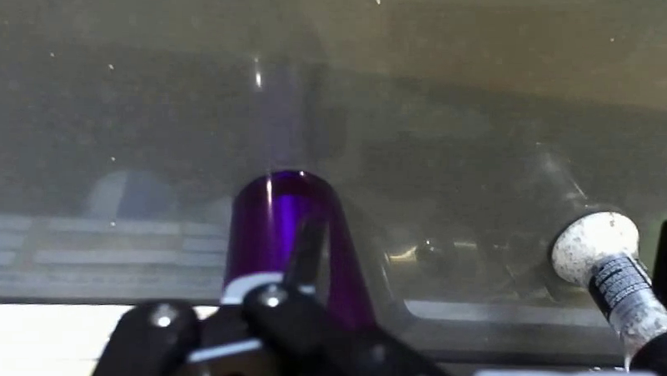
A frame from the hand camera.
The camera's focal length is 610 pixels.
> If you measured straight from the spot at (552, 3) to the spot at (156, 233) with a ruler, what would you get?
267 millimeters.
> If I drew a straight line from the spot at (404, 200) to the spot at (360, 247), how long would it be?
46 millimeters.
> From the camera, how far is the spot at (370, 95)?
343 millimeters.
